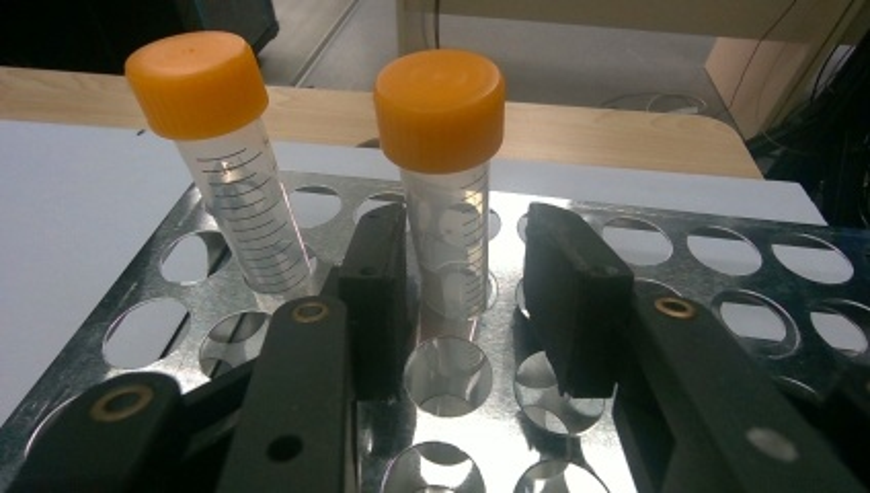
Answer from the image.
width across the orange cap located at (440, 87) - 0.02 m
lens-to-perforated shiny metal rack distance - 0.08 m
true distance the orange cap located at (440, 87) to the perforated shiny metal rack located at (481, 430) - 0.06 m
